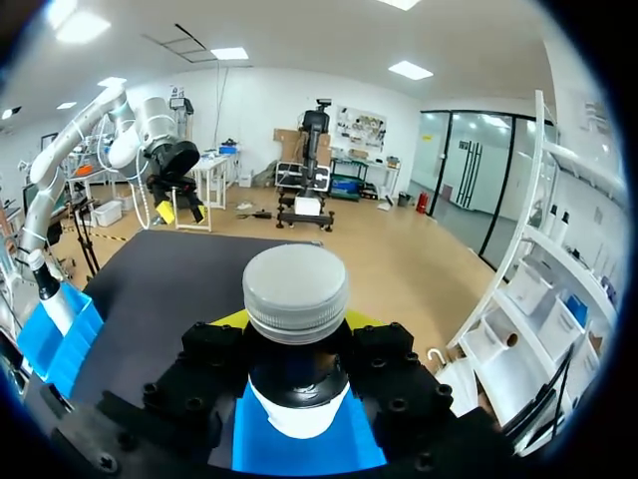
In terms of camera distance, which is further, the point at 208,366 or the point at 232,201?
the point at 232,201

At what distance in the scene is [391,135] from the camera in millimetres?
4065

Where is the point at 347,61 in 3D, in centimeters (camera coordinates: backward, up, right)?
(-268.7, 296.8, 69.2)

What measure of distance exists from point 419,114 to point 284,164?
133.64 inches

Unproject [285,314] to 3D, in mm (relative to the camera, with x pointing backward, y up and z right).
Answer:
(-72, -29, -8)

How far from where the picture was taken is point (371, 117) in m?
3.869

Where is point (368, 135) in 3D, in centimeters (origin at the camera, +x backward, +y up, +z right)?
(-404.8, 210.9, 131.0)

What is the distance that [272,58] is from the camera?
2.791 metres

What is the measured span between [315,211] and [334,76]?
10.112 feet

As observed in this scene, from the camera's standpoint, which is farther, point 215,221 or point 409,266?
point 215,221

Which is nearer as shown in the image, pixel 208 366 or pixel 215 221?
pixel 208 366

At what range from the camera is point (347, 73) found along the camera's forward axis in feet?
10.574

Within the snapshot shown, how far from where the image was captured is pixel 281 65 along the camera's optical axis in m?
3.102

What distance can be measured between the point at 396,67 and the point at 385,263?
314.6cm

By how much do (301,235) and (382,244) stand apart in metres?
0.995

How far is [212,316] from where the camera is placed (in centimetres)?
37.8

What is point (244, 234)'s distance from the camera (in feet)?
7.517

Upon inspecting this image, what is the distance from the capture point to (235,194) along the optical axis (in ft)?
11.355

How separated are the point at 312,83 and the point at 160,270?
4.327m

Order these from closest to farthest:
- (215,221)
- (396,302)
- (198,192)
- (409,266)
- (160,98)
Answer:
(160,98) → (396,302) → (409,266) → (215,221) → (198,192)

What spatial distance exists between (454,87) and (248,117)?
397.0cm

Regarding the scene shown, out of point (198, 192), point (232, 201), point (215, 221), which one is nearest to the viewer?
point (215, 221)

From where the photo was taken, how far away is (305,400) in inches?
3.36
